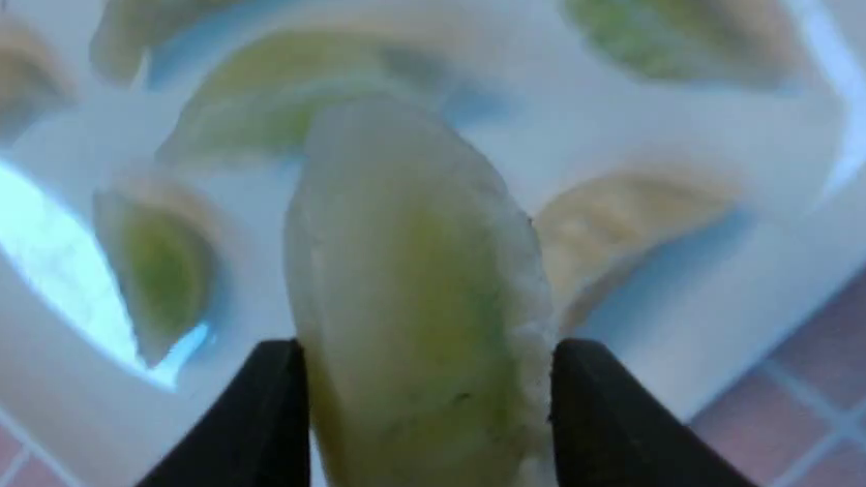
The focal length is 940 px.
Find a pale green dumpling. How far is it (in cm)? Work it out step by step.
Position in the image: (300, 71)
Endpoints: (174, 130), (414, 49)
Apparent span = √((414 − 174)² + (130 − 49)²) = 253 px
Actual span ≈ 6.1 cm
Distance from the camera = focal length × actual span / apparent span = 940 × 6.1 / 253 = 22.7 cm
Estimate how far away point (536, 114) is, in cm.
20.4
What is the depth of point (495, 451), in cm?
10.6
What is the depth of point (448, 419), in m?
0.105
